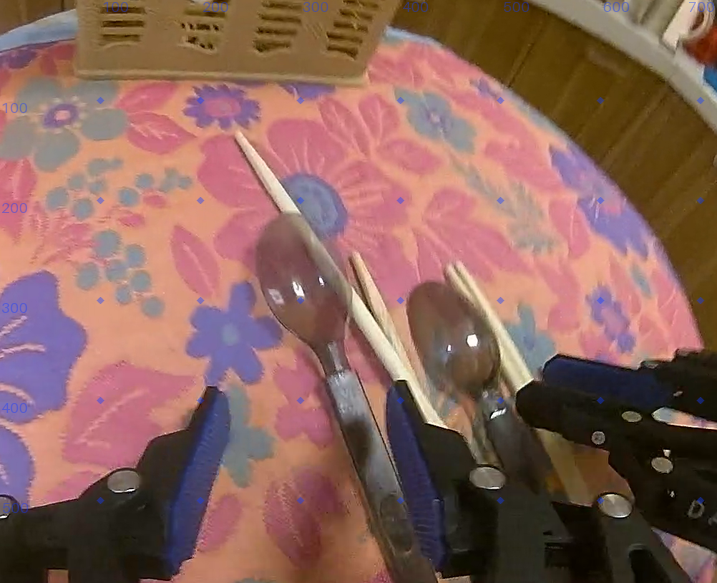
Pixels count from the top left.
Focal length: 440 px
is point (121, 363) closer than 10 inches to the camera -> Yes.
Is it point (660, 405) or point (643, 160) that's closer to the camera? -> point (660, 405)
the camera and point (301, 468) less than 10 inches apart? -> Yes.
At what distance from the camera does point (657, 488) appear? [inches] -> 3.6
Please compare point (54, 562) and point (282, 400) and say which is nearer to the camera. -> point (54, 562)
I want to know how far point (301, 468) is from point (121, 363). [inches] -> 2.6
